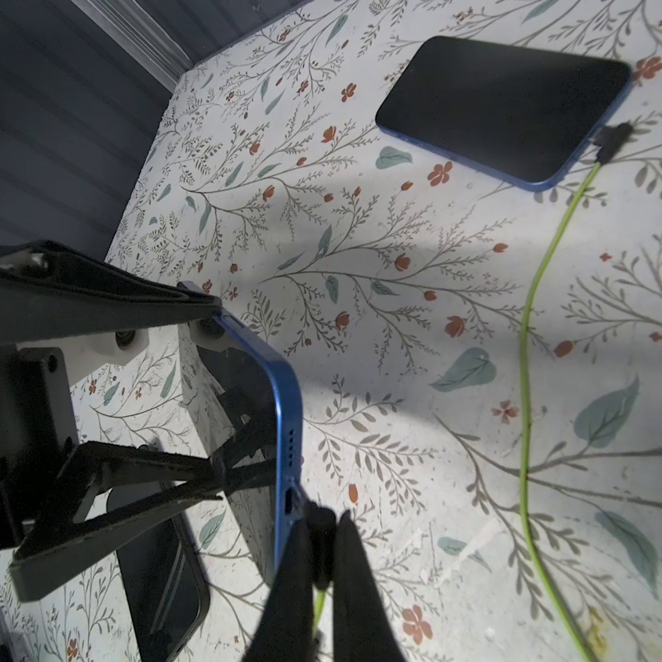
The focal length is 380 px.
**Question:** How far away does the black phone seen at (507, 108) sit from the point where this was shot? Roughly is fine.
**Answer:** ~22 cm

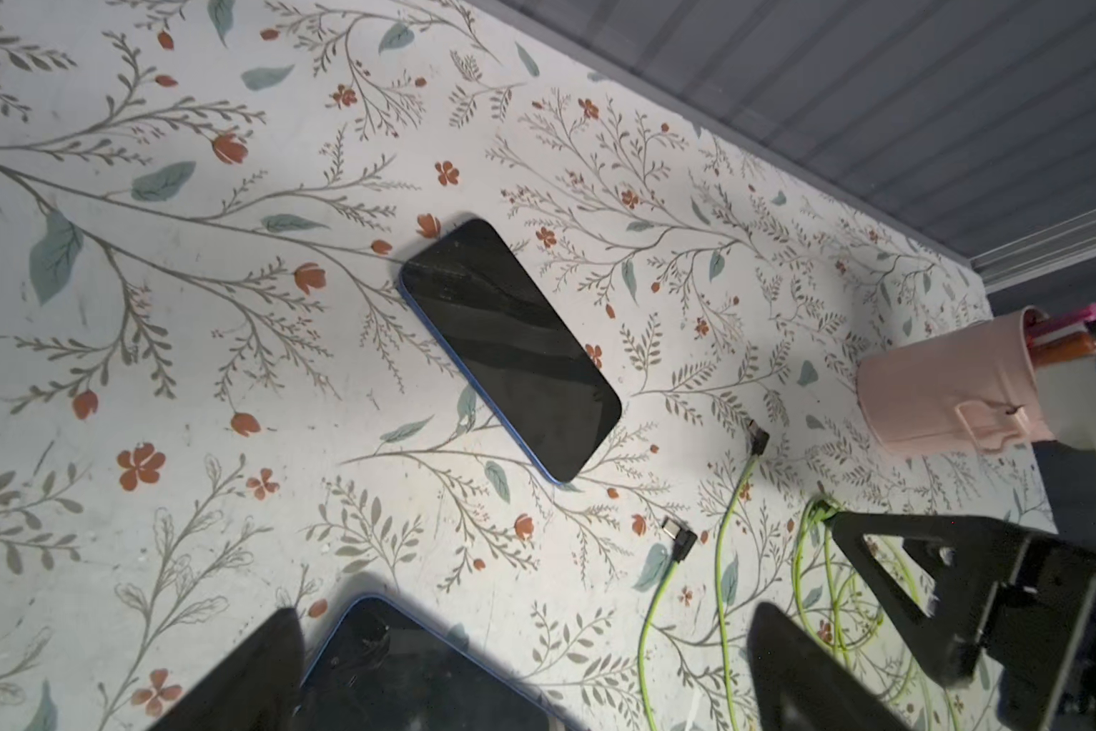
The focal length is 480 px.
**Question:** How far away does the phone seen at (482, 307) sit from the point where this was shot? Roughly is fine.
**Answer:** ~28 cm

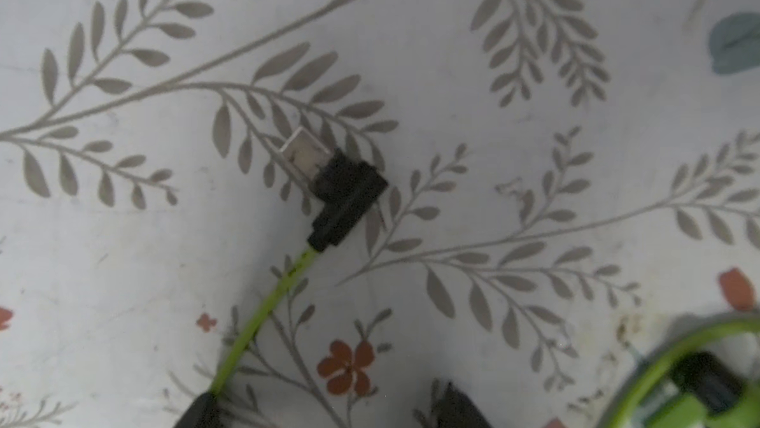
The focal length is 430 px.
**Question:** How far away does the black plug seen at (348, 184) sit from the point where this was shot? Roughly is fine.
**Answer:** ~9 cm

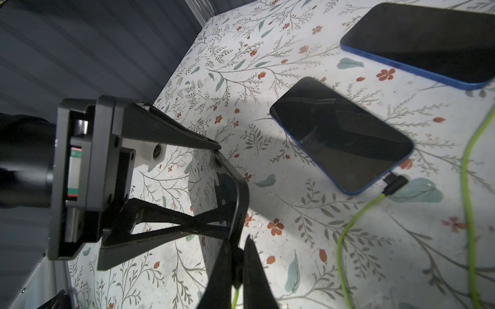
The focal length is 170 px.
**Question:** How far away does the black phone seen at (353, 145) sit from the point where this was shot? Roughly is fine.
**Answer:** ~18 cm

